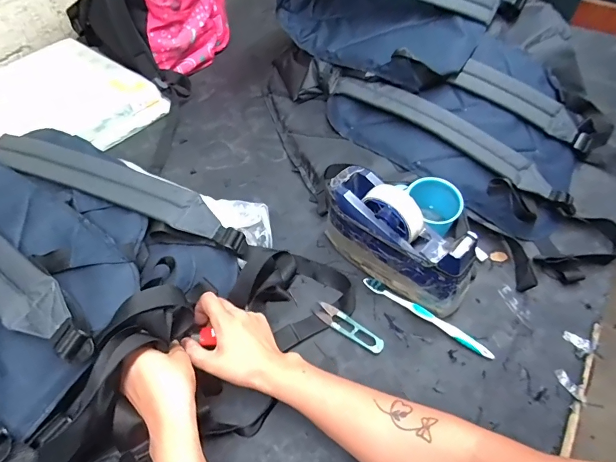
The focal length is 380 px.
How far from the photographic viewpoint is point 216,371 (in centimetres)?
39.8

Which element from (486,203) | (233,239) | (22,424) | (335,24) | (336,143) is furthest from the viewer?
(335,24)

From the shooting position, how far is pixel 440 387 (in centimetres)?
44.2

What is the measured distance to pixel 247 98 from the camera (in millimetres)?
793

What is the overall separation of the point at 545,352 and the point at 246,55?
822 mm

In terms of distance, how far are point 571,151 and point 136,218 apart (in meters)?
0.685

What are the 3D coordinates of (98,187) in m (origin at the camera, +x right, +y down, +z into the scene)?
(-0.271, -0.056, 0.489)

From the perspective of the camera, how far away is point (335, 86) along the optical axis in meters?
0.686

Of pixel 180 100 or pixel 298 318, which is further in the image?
pixel 180 100

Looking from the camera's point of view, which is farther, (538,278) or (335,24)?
(335,24)

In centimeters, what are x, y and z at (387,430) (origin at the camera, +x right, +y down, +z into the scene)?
(7.2, 18.1, 34.4)

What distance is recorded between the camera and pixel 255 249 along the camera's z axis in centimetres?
52.9

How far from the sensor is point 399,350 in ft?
1.546

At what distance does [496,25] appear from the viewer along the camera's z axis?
2.222 feet

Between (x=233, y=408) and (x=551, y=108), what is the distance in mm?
664

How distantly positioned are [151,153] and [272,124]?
0.760ft

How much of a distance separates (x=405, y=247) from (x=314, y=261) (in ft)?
0.475

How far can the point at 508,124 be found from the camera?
2.034ft

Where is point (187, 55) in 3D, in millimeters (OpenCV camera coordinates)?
(-253, -367, 789)

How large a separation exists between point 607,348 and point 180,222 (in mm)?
1539

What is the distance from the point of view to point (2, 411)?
1.171ft

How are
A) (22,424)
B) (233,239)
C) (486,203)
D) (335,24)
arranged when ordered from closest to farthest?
1. (22,424)
2. (233,239)
3. (486,203)
4. (335,24)

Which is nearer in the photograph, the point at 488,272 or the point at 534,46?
the point at 488,272
